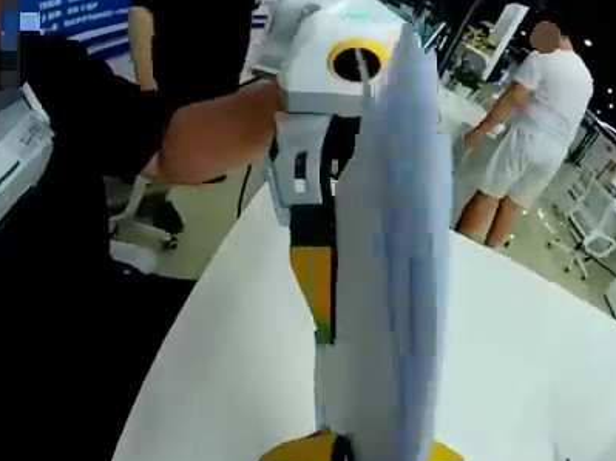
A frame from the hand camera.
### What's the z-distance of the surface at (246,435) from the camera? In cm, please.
26.6 centimetres.

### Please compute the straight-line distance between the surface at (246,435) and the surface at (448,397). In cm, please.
25.9 centimetres.

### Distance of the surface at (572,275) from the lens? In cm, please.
238.0 centimetres.

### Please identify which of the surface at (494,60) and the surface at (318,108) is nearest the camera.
The surface at (318,108).

